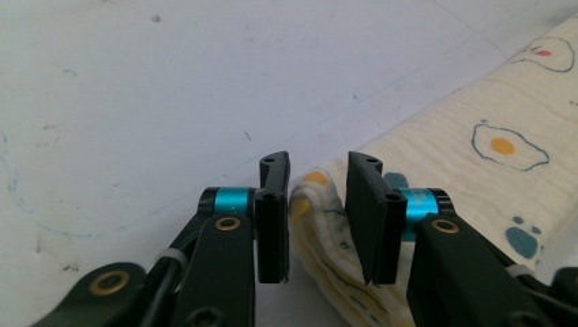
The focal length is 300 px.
(1) how far the spot at pixel (x=87, y=130) from the spot at pixel (x=402, y=132)
I need it in millimeters. Digits only.
Solution: 142
(2) The spot at pixel (x=135, y=198) is how far from the camera? I need it in millimeters. Digits only.
Solution: 120
(3) What distance separates the spot at pixel (x=315, y=130) from the camera? I need it in millimeters. Digits only.
Solution: 150
(4) Give me the depth of the spot at pixel (x=402, y=132). I need it in millimeters. Digits only.
Solution: 132
(5) Find how much deeper the spot at pixel (x=517, y=27) is than the spot at pixel (x=87, y=130) in this image. I need it in millimeters. Digits only.
Solution: 95
(6) The spot at pixel (x=151, y=85) and the spot at pixel (x=241, y=235): which is further from the camera?
Solution: spot at pixel (x=151, y=85)
(7) how far the spot at pixel (x=135, y=198) from the spot at pixel (x=241, y=235)
I need it in millimeters. Digits only.
Solution: 76
